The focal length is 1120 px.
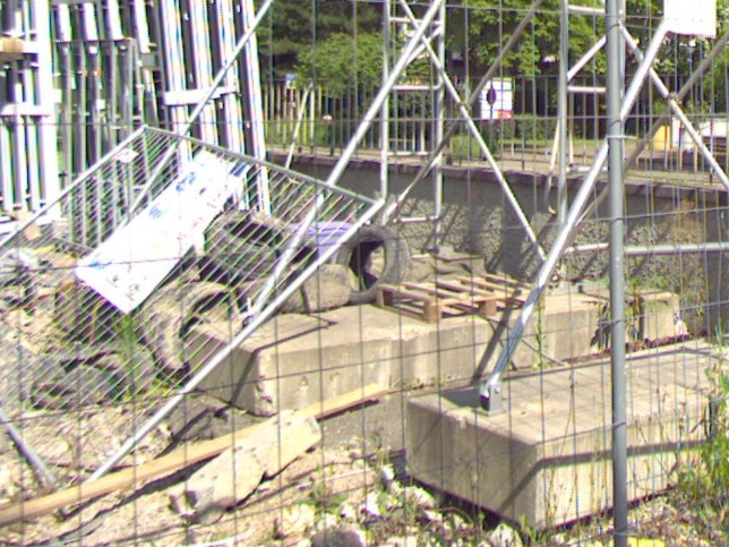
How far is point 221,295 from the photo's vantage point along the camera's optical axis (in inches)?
269

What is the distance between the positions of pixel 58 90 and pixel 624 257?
643cm

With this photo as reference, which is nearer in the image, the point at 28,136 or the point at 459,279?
the point at 459,279

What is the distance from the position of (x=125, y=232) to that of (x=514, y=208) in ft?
9.89

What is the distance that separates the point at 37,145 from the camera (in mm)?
10311

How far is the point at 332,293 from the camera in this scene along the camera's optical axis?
6.53 m

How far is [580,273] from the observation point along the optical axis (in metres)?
8.17

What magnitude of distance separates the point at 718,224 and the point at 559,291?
112cm

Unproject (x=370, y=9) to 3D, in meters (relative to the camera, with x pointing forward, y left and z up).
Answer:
(64.69, -0.34, 14.55)

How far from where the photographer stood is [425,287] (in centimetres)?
660

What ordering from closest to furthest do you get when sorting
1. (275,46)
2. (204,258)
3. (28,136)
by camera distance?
1. (204,258)
2. (28,136)
3. (275,46)

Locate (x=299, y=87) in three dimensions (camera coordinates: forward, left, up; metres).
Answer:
(11.77, 0.65, 1.84)

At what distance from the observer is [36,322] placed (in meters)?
7.77

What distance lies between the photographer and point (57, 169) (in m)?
11.9

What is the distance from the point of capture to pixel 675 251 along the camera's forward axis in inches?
288

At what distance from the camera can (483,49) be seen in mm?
38954

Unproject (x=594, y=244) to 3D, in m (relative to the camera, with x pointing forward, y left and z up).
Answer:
(7.22, -1.50, 0.17)

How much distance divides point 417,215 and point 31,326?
2879 mm

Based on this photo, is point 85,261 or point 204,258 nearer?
point 204,258

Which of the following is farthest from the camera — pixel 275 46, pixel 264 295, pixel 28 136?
pixel 275 46

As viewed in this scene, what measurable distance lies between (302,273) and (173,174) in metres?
1.22

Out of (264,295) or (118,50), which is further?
(118,50)

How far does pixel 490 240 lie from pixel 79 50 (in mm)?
4548
